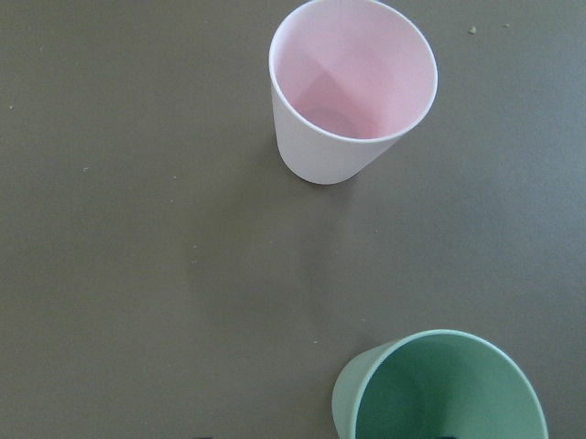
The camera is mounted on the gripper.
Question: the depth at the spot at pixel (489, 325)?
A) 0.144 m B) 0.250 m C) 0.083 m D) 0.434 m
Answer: B) 0.250 m

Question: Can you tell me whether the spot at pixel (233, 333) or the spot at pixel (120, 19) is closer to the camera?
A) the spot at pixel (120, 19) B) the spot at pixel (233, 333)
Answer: B) the spot at pixel (233, 333)

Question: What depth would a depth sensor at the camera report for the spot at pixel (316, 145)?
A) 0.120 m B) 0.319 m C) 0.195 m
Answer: C) 0.195 m

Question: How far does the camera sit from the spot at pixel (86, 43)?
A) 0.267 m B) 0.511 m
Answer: A) 0.267 m

